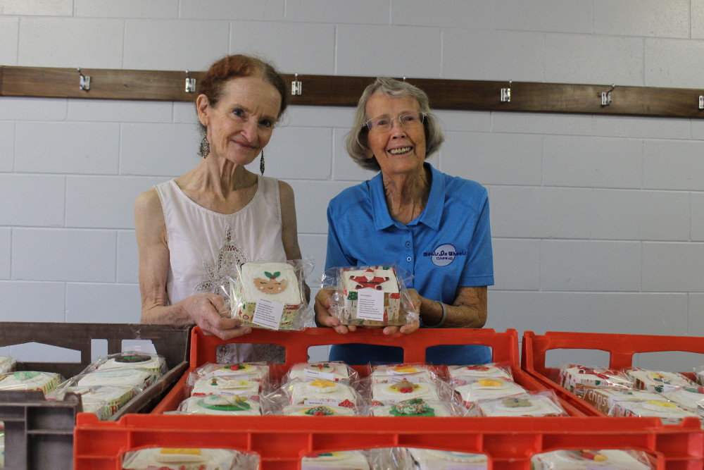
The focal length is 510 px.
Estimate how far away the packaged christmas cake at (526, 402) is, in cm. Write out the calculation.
Edges: (477, 407), (559, 404)
Actual span: about 14.2 cm
Span in pixels = sqrt((559 - 477)^2 + (407 - 404)^2) = 82 px
Depth = focal length * actual span / span in pixels = 510 * 14.2 / 82 = 88.3 cm
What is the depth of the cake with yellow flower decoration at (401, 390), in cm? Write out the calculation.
Edges: (371, 394), (436, 389)
Actual span: about 12.6 cm
Span in pixels = sqrt((436 - 371)^2 + (394 - 389)^2) = 65 px
Depth = focal length * actual span / span in pixels = 510 * 12.6 / 65 = 98.9 cm
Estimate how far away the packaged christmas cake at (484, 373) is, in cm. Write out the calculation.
Edges: (449, 377), (510, 370)
Actual span: about 13.1 cm
Span in pixels = sqrt((510 - 449)^2 + (377 - 370)^2) = 61 px
Depth = focal length * actual span / span in pixels = 510 * 13.1 / 61 = 109.5 cm
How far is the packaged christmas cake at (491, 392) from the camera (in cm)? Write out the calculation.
Edges: (455, 388), (526, 392)
Actual span: about 13.8 cm
Span in pixels = sqrt((526 - 455)^2 + (392 - 388)^2) = 71 px
Depth = focal length * actual span / span in pixels = 510 * 13.8 / 71 = 99.1 cm
